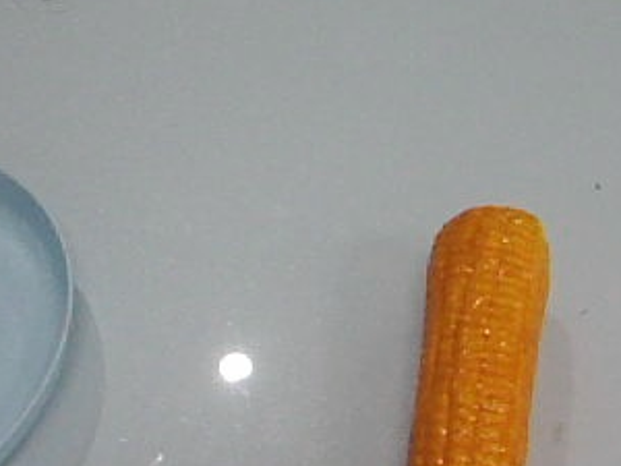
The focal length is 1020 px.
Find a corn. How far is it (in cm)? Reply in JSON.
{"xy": [489, 253], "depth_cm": 35.1}
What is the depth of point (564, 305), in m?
0.395
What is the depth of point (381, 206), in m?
0.423
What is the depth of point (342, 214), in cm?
42.1
